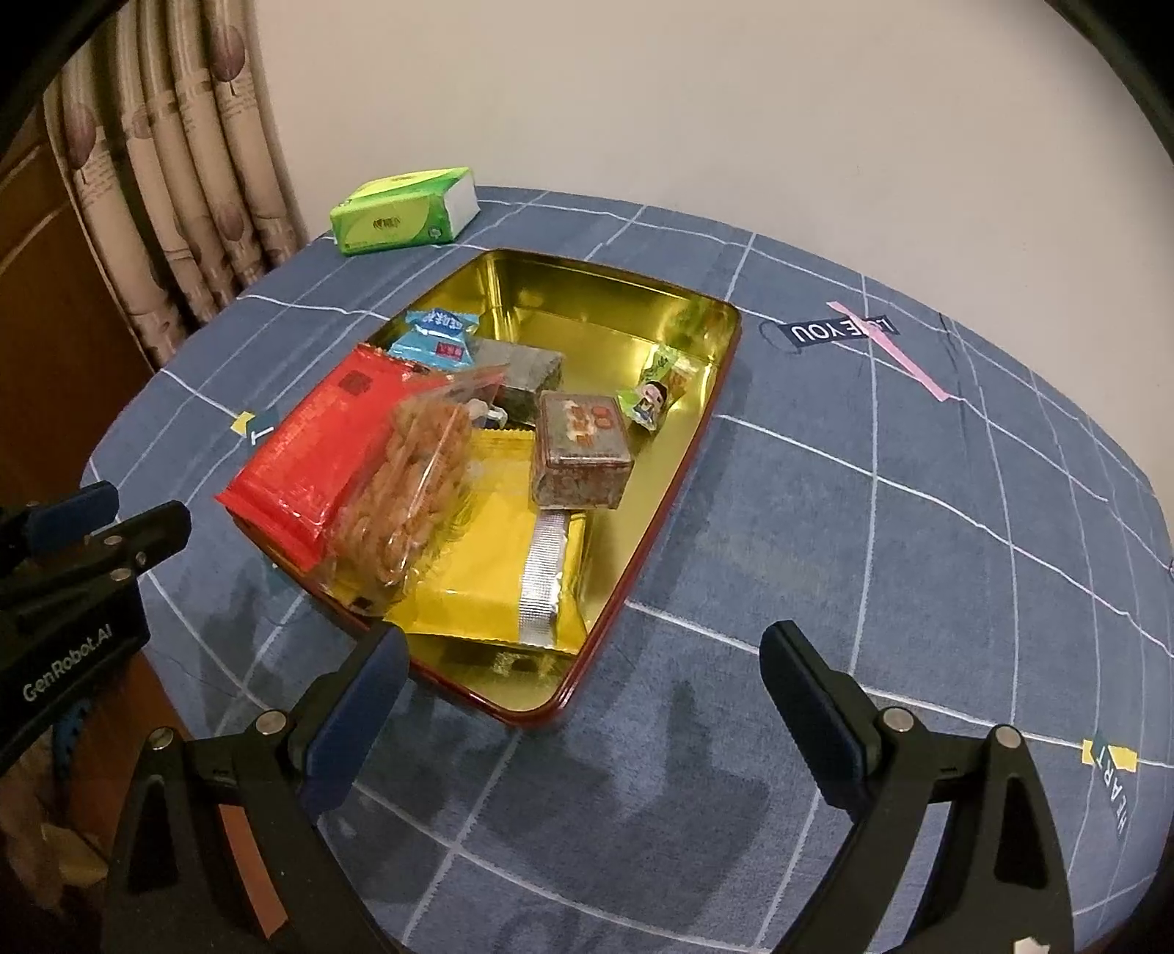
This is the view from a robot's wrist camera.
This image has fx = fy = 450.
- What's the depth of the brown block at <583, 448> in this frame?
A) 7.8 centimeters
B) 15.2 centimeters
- B
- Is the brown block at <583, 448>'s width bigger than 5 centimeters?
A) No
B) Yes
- A
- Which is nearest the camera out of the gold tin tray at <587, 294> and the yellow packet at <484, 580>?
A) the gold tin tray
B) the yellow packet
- B
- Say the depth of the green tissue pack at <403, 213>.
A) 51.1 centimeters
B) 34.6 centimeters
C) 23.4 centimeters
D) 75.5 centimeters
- B
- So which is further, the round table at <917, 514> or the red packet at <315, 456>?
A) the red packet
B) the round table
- B
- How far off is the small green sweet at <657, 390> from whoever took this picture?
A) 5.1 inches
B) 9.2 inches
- B
